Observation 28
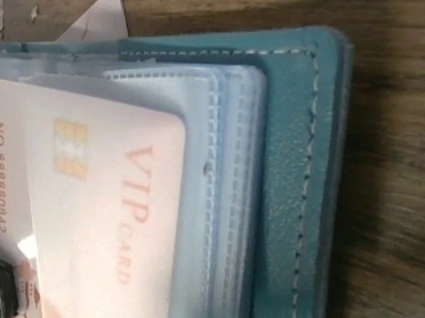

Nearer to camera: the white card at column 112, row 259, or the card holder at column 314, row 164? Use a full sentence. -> Between the white card at column 112, row 259 and the card holder at column 314, row 164, the one that comes first in depth is the card holder.
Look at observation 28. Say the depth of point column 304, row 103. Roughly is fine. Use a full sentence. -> The estimated depth of point column 304, row 103 from the camera is 8 centimetres.
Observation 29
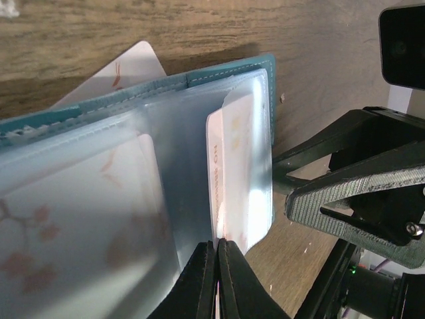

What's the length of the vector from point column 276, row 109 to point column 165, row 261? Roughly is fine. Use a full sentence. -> The segment joining point column 276, row 109 and point column 165, row 261 has a length of 11 centimetres.
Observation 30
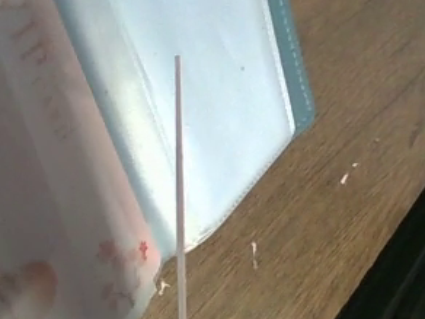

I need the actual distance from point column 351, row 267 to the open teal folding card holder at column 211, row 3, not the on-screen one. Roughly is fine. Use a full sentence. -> The distance separating point column 351, row 267 and the open teal folding card holder at column 211, row 3 is roughly 18 centimetres.
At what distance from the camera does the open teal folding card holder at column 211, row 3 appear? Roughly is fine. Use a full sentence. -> The camera sees the open teal folding card holder at column 211, row 3 at a depth of 15 centimetres.
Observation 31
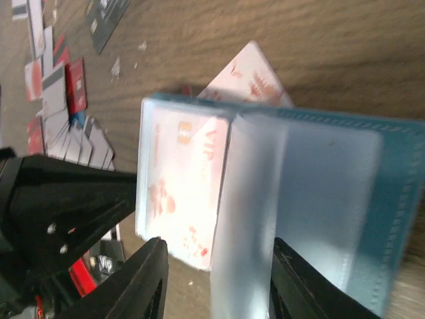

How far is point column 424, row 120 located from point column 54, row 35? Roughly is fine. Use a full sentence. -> Point column 54, row 35 lies at a distance from point column 424, row 120 of about 38 centimetres.
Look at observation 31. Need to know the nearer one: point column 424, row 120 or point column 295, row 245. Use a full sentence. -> The nearer to the camera, of point column 424, row 120 and point column 295, row 245, is point column 424, row 120.
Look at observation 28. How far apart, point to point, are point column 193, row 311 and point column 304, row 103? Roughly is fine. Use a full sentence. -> The estimated distance from point column 304, row 103 to point column 193, row 311 is 4 centimetres.
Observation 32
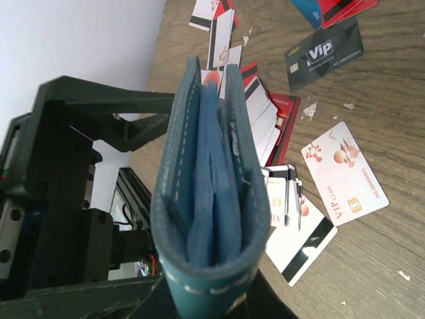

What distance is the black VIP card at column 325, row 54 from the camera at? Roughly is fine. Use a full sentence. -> The depth of the black VIP card at column 325, row 54 is 29 centimetres.
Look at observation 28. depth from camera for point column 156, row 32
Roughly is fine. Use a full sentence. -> Seen from the camera, point column 156, row 32 lies at a depth of 12 centimetres.
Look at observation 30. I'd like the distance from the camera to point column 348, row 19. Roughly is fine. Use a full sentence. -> Along the camera's viewing axis, point column 348, row 19 is 23 centimetres out.
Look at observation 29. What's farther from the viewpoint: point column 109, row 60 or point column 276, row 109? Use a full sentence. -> Looking at point column 109, row 60 and point column 276, row 109, the one further back is point column 276, row 109.
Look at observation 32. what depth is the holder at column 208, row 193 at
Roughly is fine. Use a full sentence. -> The z-distance from the camera to the holder at column 208, row 193 is 5 centimetres.
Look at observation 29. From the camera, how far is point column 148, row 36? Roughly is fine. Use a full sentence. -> The depth of point column 148, row 36 is 8 centimetres.
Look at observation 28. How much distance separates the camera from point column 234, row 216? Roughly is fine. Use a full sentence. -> From the lens, point column 234, row 216 is about 8 centimetres away.
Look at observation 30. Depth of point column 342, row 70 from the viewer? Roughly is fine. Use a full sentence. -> Along the camera's viewing axis, point column 342, row 70 is 24 centimetres out.
